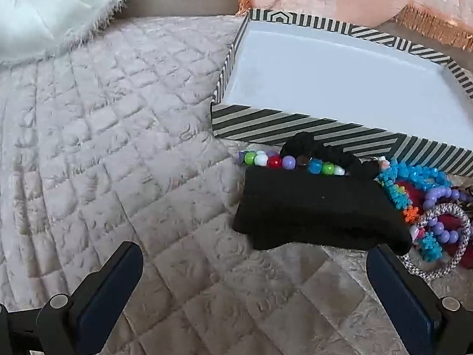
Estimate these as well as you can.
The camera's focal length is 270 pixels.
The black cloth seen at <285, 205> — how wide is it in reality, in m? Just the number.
0.043

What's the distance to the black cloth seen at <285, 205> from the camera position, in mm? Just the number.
151

